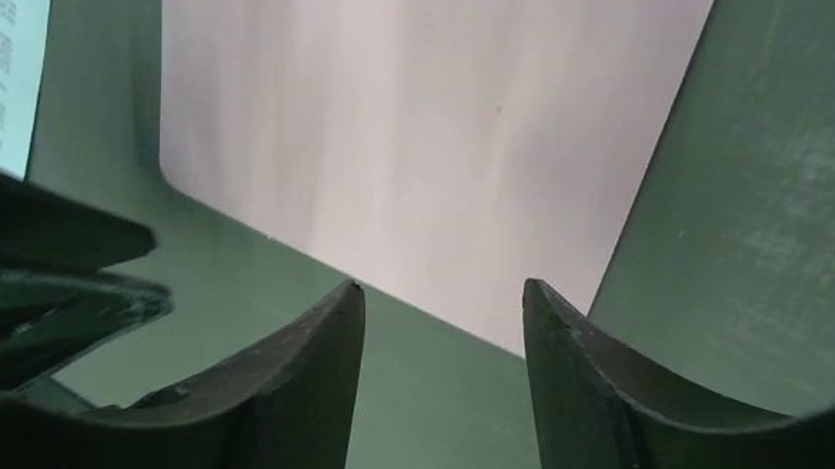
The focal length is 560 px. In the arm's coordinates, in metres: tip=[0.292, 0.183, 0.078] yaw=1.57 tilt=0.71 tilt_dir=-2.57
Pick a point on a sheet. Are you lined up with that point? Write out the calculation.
Sheet: at (423, 67)
Going straight down, the gripper lands at: (520, 224)
Offset right in the picture ≈ -0.038 m
Offset up in the picture ≈ 0.055 m
Picture right, in the arm's axes = (cos(yaw), sin(yaw)) = (cos(1.57), sin(1.57)) = (0.001, 1.000)
Picture up, in the arm's axes = (-sin(yaw), cos(yaw)) = (-1.000, 0.001)
Move = offset right × picture right + offset up × picture up = -0.038 × (0.001, 1.000) + 0.055 × (-1.000, 0.001) = (-0.055, -0.038) m
New position = tip + move = (0.292, 0.183) + (-0.055, -0.038) = (0.237, 0.145) m
Length of the move = √((-0.055)² + (-0.038)²) = 0.067 m
Lined up (within 0.02 m)? 0.067 ≥ 0.02, so no
